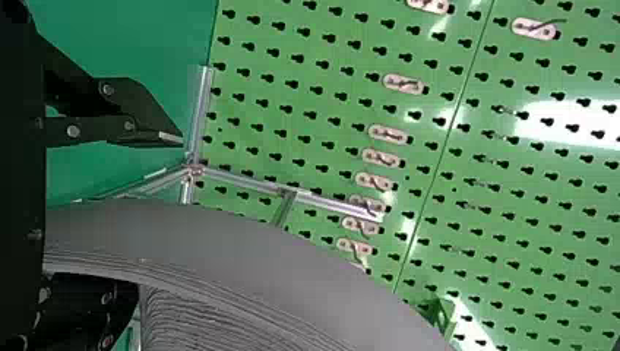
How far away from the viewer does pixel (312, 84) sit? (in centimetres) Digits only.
62.3

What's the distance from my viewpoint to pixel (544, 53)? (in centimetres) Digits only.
59.0

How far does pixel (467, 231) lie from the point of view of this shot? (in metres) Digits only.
0.658

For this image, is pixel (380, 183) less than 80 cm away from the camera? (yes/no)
Yes

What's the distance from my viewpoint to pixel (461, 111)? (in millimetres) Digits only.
617

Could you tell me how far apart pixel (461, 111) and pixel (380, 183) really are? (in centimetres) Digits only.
21.0

